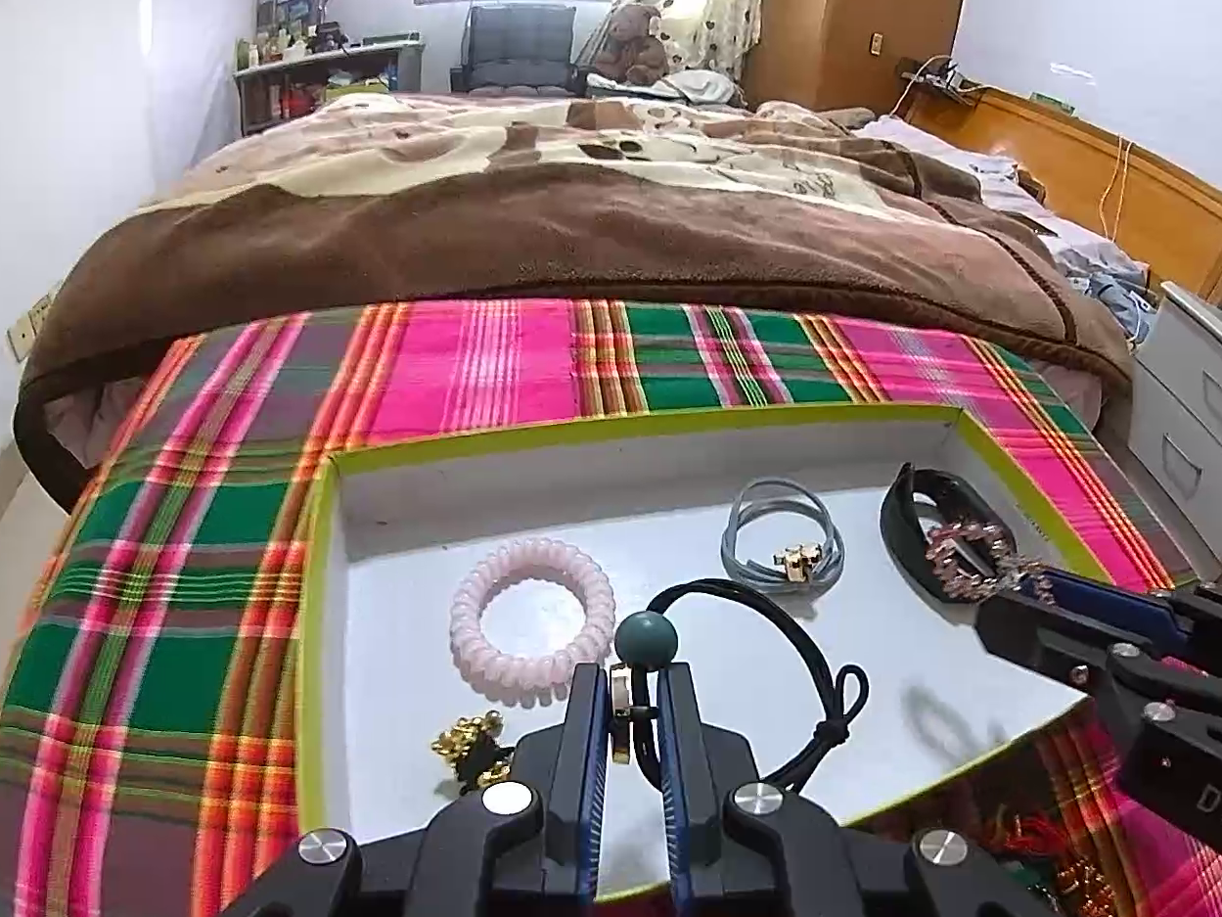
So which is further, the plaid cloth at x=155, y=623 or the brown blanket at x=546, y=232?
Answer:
Probably the brown blanket.
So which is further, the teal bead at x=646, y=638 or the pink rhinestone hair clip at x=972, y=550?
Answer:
Probably the pink rhinestone hair clip.
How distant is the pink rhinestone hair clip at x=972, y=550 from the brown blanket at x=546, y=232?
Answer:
Around 58.7 centimetres, point to point.
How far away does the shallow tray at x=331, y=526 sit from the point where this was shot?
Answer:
Looks like 18.0 centimetres.
